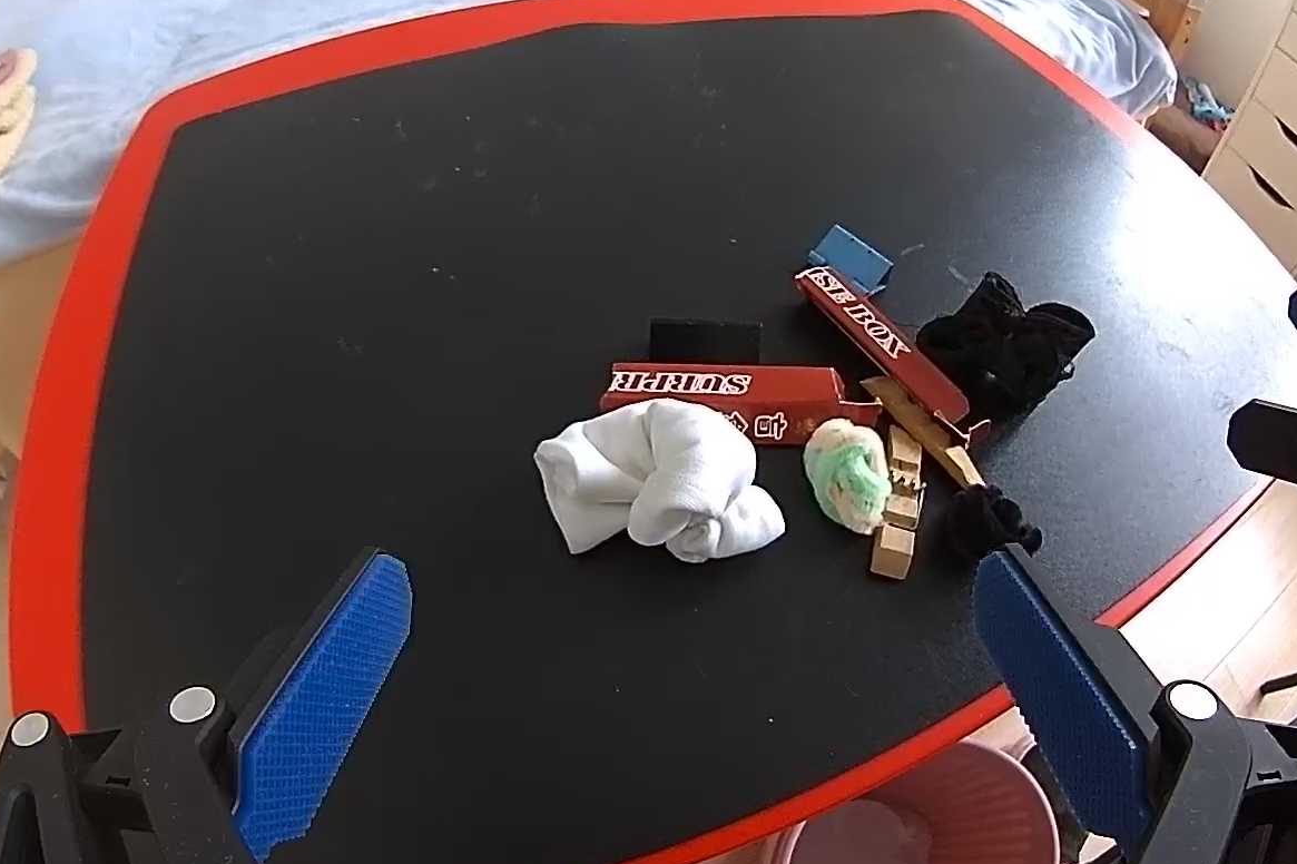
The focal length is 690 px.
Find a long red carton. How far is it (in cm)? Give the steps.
Pixel: (774, 404)
Endpoints: (600, 399), (881, 408)
Span in the image = √((881 - 600)² + (408 - 399)²) = 281 px
Real span ≈ 9.5 cm
Depth = focal length · real span / span in the image = 690 · 9.5 / 281 = 23.3 cm
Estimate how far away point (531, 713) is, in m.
0.169
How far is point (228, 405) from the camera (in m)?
0.218
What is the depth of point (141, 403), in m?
0.212
